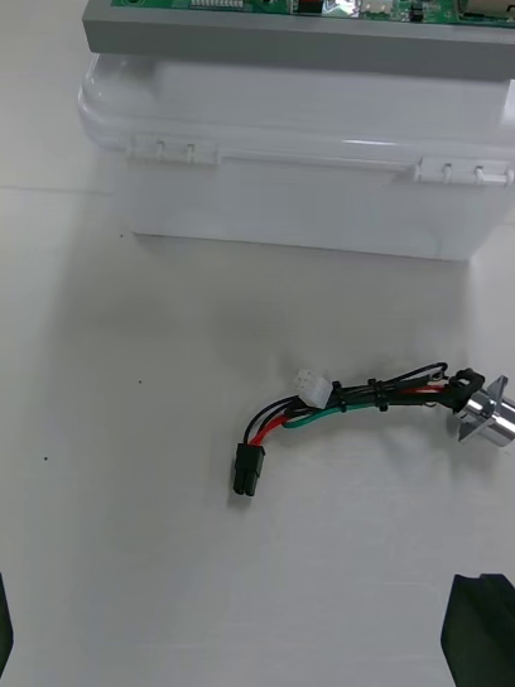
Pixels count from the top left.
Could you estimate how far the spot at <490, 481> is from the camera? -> 11.0 inches
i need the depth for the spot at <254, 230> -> 12.8 inches
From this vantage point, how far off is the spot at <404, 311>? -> 12.8 inches
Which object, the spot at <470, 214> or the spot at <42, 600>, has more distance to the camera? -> The spot at <470, 214>
